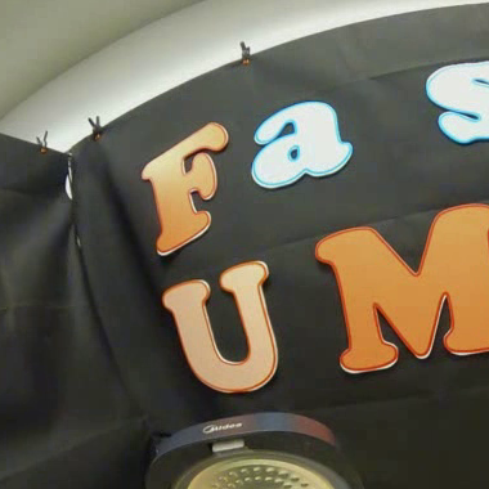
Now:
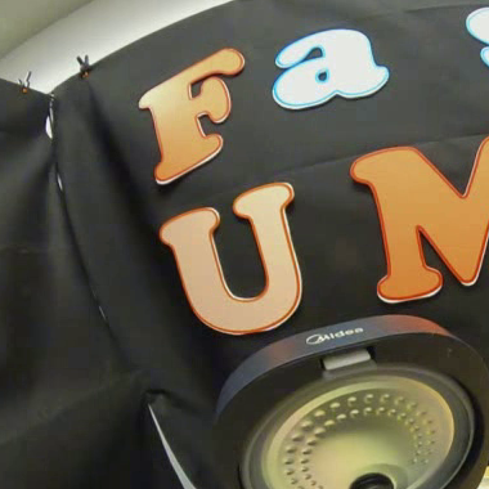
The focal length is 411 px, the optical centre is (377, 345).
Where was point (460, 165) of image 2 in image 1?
[414, 242]
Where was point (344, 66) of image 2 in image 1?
[312, 142]
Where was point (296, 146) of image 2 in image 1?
[272, 223]
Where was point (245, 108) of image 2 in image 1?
[228, 185]
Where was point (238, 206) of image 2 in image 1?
[224, 280]
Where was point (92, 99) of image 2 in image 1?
[103, 162]
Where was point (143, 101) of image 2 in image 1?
[145, 172]
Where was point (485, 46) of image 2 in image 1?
[444, 112]
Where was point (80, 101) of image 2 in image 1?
[93, 162]
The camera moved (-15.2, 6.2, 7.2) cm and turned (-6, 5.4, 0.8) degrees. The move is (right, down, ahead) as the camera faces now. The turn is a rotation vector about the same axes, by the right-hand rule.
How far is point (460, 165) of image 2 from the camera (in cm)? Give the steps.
Same point in image 1: (414, 242)
Lens distortion: too large to triangulate
Depth by eye ≈ 67.4 cm
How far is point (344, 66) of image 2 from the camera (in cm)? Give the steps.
Same point in image 1: (312, 142)
Lens distortion: too large to triangulate
Depth by eye ≈ 66.0 cm
